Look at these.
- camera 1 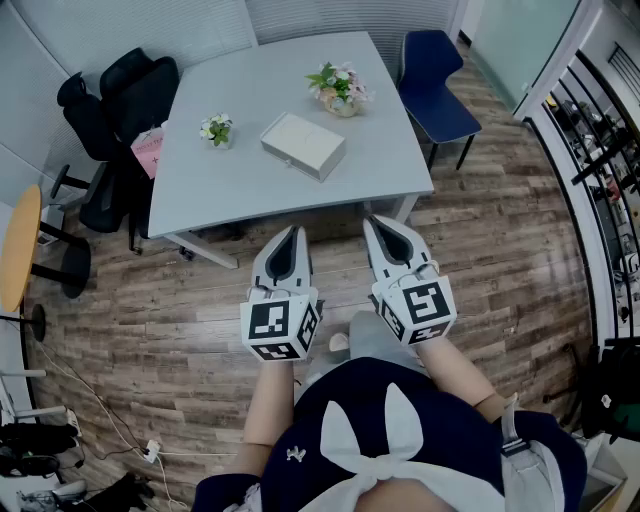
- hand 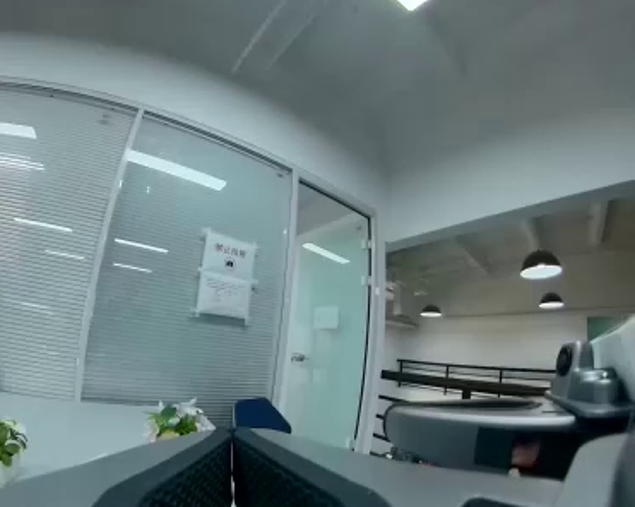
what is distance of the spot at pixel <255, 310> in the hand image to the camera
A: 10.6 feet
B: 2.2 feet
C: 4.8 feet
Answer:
C
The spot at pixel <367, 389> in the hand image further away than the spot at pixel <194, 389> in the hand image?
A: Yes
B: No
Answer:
A
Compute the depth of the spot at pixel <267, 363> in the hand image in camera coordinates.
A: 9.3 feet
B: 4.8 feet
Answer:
B
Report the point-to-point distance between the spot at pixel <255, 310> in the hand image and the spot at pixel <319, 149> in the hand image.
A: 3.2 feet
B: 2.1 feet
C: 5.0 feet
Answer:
C
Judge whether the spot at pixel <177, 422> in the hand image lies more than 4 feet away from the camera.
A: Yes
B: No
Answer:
B
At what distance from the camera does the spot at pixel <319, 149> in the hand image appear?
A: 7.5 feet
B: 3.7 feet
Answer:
A
